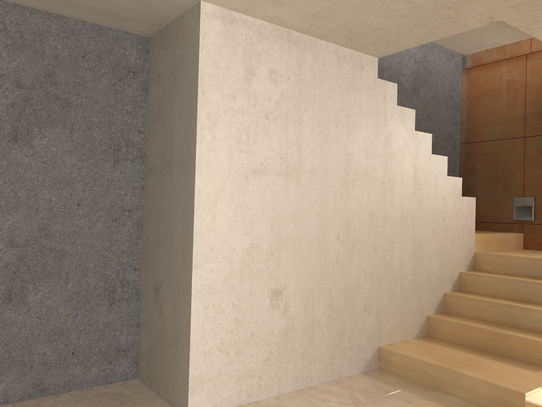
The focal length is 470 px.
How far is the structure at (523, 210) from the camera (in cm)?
526.8
